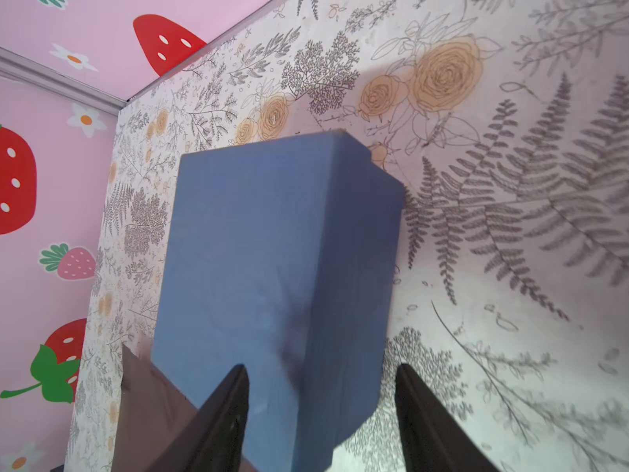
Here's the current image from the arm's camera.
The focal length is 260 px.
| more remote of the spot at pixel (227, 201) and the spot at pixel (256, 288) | the spot at pixel (227, 201) |
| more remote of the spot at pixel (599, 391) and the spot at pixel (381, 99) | the spot at pixel (381, 99) |
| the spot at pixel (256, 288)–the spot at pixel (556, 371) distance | 0.13 meters |
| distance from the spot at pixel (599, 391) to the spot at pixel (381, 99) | 0.17 meters |
